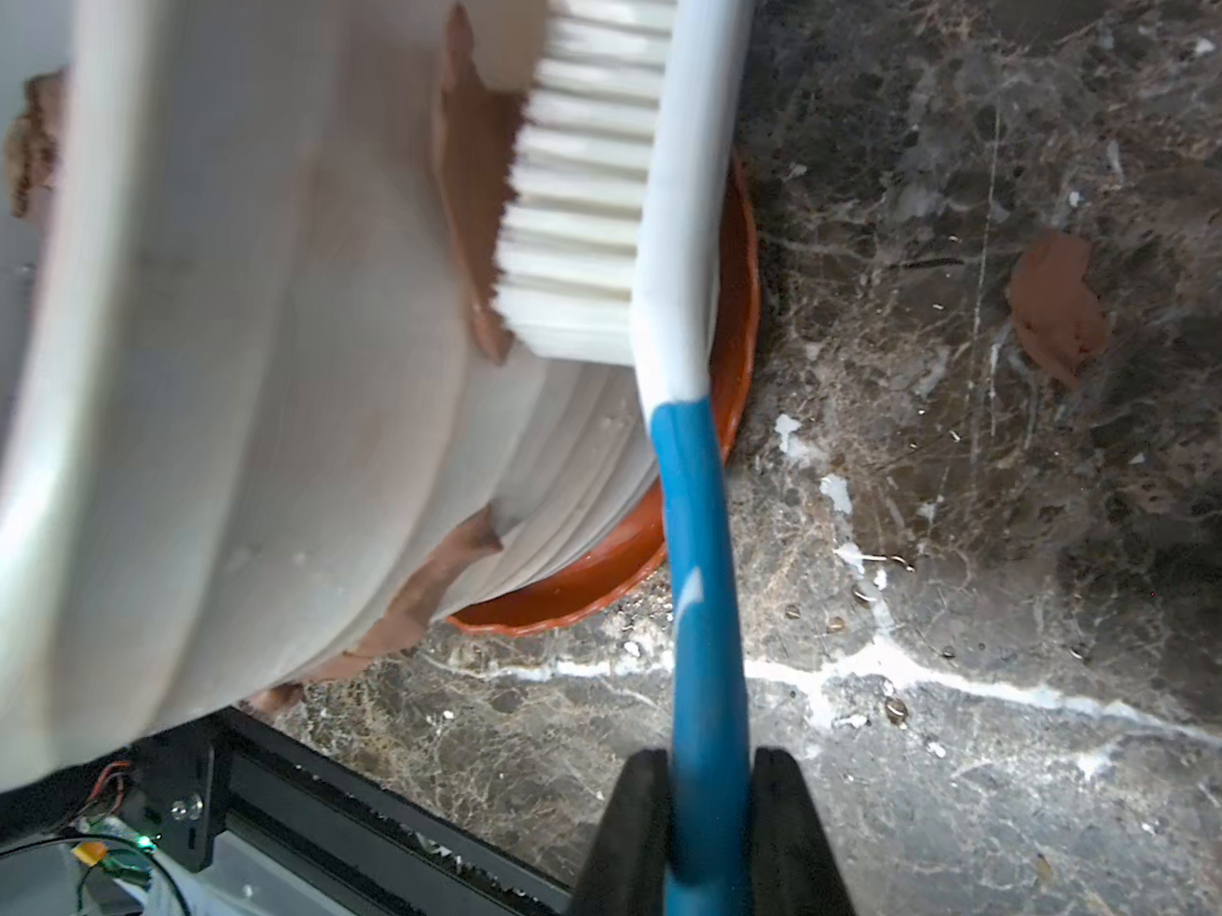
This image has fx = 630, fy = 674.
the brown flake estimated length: 0.039 m
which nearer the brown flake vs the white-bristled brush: The white-bristled brush
